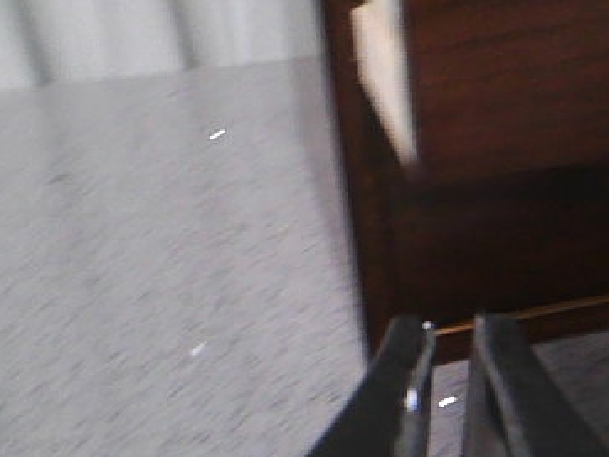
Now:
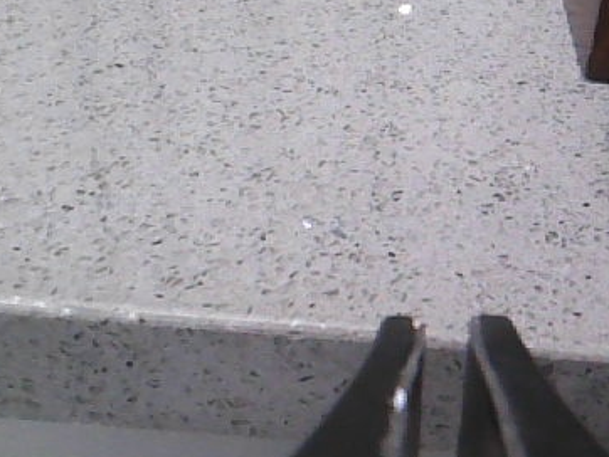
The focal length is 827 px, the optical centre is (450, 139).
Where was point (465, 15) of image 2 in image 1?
[254, 339]
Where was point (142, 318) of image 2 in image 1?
out of view
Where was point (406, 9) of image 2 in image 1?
[198, 350]
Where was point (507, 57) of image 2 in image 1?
[297, 373]
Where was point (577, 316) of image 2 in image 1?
out of view
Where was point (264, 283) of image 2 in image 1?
out of view
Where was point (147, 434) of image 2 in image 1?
out of view
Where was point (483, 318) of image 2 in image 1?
on the gripper
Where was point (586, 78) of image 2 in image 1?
hidden
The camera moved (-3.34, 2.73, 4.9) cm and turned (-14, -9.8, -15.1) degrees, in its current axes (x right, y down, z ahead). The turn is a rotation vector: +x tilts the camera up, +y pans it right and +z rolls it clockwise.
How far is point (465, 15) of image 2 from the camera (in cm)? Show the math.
Same point in image 1: (254, 339)
Lens distortion: small
With the camera's turn undone = (254, 339) rotated by (14, 9.8, 15.1) degrees = (384, 96)
Parallax in x = 384 - 465 = -81 px
Pixels from centre = 384 - 450 = -66 px
Depth = (focal length · move right - pixels from centre · move ahead) / parallax = (827 · (-3.34) - (-66) · 4.9) / (-81) = (-2762.18 - (-323.4)) / (-81) = -2438.78 / (-81) = 30.1 cm
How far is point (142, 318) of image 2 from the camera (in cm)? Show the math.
Same point in image 1: out of view, so can't triangulate
Depth by eye ≈ 17.8 cm
